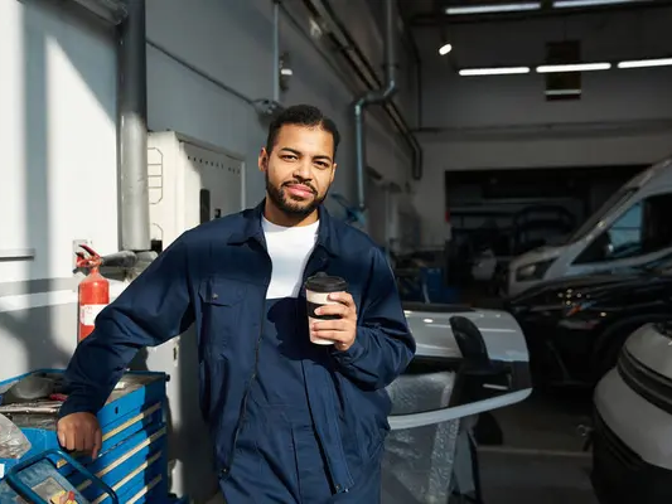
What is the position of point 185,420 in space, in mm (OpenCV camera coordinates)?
(-706, 792, 2871)

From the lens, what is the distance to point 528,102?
42.5ft

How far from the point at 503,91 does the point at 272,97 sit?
9619 mm

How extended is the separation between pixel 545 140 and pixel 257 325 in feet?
41.6

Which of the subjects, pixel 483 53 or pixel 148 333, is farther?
pixel 483 53

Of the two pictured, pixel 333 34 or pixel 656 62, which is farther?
pixel 656 62

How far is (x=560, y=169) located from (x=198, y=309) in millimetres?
13257

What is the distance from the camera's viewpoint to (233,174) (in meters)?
3.35

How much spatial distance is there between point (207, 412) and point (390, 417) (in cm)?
85

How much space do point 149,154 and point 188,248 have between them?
4.07 ft

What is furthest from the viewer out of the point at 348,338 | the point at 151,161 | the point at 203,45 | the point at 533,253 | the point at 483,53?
the point at 483,53

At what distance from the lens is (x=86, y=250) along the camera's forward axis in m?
2.28

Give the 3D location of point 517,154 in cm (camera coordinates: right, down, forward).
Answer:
(388, -209, 1312)

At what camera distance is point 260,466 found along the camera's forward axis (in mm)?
1453

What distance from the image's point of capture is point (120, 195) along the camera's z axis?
8.40 feet

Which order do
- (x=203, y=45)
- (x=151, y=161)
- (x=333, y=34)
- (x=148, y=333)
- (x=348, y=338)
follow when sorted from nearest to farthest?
1. (x=348, y=338)
2. (x=148, y=333)
3. (x=151, y=161)
4. (x=203, y=45)
5. (x=333, y=34)

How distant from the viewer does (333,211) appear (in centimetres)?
656

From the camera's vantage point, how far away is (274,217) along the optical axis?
161 cm

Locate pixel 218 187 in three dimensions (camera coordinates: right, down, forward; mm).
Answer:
(-596, -330, 3101)

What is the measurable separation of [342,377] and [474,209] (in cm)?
1434

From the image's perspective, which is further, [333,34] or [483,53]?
[483,53]

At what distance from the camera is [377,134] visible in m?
9.87

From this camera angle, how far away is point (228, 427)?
146 cm
